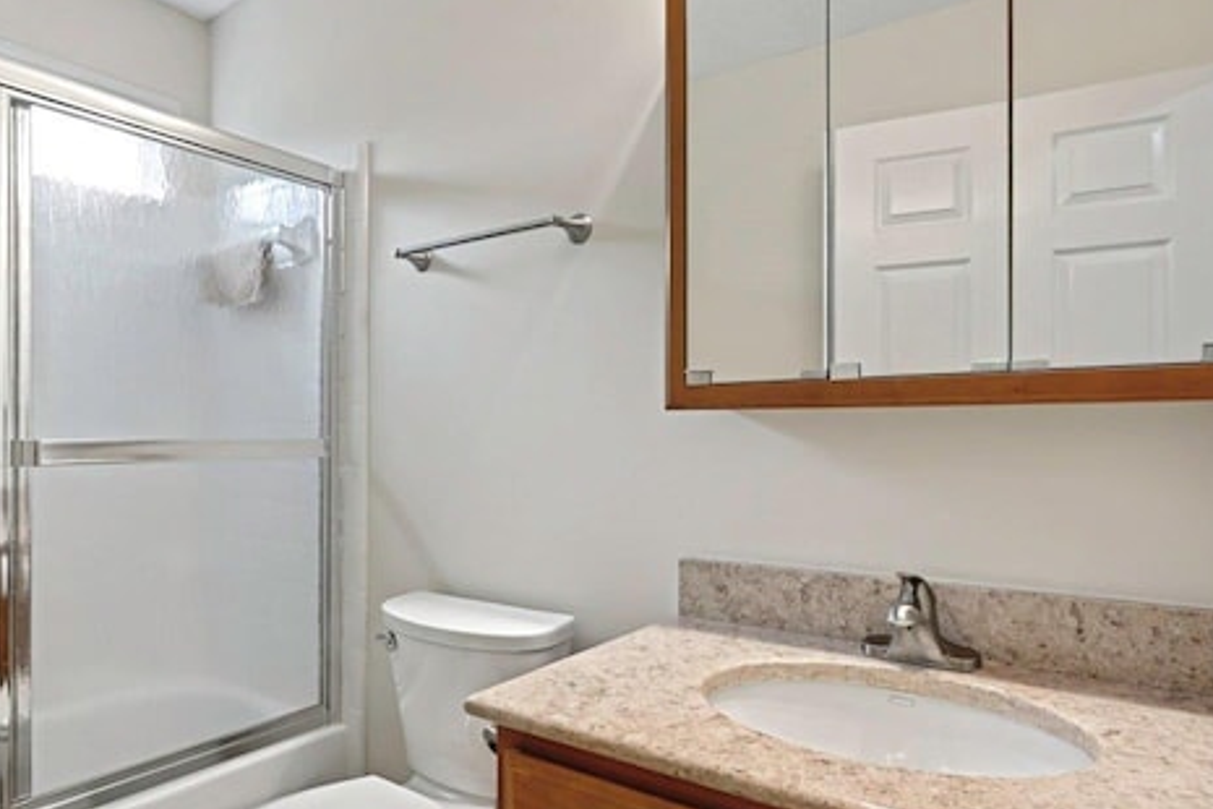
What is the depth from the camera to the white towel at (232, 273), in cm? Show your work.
Edge pixels: (199, 264), (272, 264)
True size across the view: about 17.9 cm
Apparent size = 272 - 199 = 73 px
Focal length: about 770 px
Distance from the camera = focal length * true size / apparent size = 770 * 17.9 / 73 = 188.8 cm
